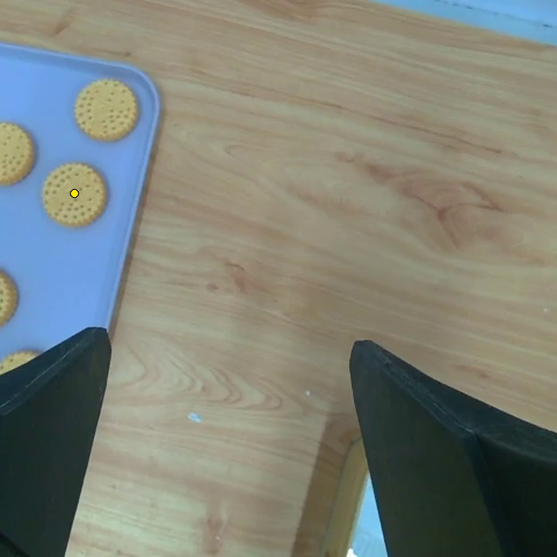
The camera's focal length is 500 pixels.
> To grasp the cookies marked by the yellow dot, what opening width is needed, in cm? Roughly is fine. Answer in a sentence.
A grasp on the cookies marked by the yellow dot requires a jaw opening of about 5 centimeters.
